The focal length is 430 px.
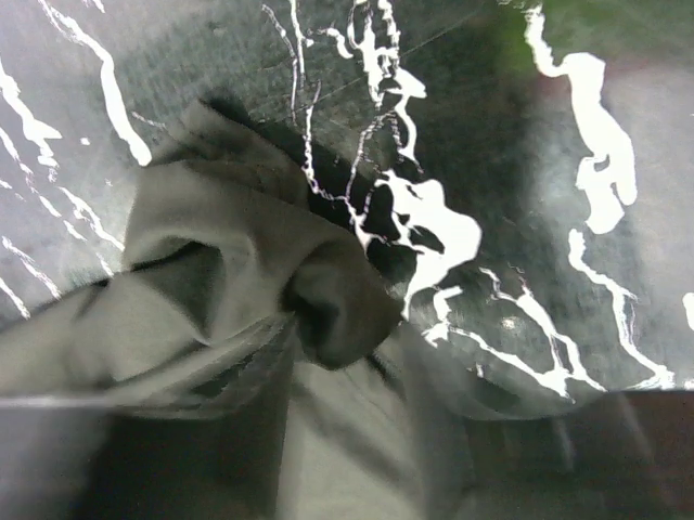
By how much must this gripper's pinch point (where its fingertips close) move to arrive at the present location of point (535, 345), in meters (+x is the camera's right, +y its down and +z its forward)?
(0.068, 0.010, 0.004)

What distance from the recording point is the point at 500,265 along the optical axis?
14.3cm

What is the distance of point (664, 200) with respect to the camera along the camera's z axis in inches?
4.88

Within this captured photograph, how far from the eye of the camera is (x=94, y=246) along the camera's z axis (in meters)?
0.173

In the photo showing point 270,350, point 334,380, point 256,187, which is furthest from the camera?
point 334,380

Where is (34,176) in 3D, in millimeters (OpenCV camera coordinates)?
(-124, -35, 165)

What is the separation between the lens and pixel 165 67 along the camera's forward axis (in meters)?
0.136

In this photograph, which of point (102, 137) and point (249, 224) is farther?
point (102, 137)

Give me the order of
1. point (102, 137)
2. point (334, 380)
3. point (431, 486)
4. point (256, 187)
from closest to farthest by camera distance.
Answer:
point (431, 486)
point (256, 187)
point (102, 137)
point (334, 380)

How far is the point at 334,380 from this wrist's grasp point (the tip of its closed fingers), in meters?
0.040

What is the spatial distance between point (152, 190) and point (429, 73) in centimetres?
9.1

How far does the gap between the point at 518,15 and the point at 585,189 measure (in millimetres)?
53

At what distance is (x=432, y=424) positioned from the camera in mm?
77

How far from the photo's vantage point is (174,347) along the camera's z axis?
0.516ft

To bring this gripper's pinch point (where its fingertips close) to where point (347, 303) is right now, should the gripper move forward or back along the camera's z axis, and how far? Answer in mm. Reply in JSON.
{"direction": "back", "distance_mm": 19}

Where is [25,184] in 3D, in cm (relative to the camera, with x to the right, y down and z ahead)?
(-13.0, -3.2, 16.7)

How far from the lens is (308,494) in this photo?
0.213m

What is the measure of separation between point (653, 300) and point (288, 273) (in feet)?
0.388

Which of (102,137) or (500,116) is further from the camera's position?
(102,137)

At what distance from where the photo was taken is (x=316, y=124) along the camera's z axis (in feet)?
0.441

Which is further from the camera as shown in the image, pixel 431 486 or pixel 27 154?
pixel 27 154

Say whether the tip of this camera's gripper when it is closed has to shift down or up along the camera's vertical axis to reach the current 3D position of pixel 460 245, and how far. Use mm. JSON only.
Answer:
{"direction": "up", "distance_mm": 26}

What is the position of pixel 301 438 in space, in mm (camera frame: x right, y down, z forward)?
(-23, 80, 196)

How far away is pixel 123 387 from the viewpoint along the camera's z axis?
7.09 inches

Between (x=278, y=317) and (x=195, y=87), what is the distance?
80 millimetres

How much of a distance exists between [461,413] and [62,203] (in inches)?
6.87

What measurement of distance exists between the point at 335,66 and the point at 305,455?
0.168 meters
